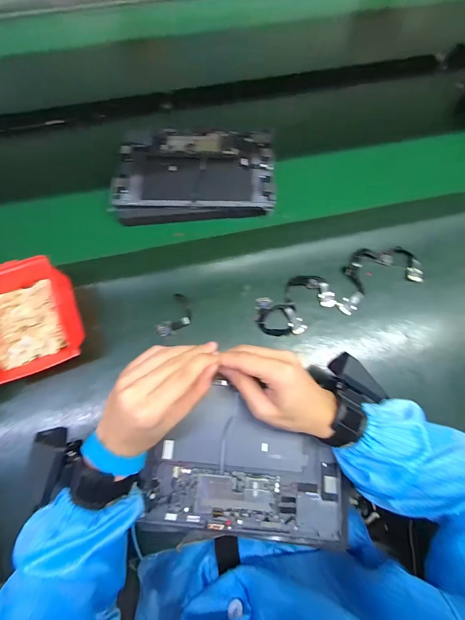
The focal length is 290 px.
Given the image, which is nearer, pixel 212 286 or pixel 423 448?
pixel 423 448

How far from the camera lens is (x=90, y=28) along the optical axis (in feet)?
2.205

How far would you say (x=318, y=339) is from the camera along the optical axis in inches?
16.22

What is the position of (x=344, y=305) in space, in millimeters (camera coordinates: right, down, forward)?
(164, -7, 420)

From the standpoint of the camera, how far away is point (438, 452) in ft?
0.989

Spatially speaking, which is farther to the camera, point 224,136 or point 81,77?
point 81,77

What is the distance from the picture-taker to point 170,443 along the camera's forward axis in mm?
343

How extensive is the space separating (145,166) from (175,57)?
1.647ft

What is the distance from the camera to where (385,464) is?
0.925ft

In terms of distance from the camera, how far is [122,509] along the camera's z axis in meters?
0.278

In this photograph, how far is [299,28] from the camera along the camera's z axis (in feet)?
2.325

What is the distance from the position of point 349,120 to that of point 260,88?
239mm

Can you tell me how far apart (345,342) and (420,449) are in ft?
0.523

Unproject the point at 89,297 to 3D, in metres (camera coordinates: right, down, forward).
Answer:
(-0.210, -0.019, 0.419)

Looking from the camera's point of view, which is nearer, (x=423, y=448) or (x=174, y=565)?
(x=423, y=448)

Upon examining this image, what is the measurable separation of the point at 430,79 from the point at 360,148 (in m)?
0.174

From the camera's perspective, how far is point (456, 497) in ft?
0.953

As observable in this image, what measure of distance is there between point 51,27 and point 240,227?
2.296 ft

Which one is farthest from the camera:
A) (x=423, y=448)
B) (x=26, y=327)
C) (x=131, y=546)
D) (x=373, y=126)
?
(x=373, y=126)

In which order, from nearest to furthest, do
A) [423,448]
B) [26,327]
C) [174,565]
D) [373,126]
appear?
1. [423,448]
2. [26,327]
3. [174,565]
4. [373,126]

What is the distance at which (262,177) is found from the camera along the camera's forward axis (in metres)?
0.465

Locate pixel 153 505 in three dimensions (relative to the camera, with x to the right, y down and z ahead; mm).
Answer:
(-88, 220, 320)

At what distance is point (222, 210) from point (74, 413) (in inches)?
14.13
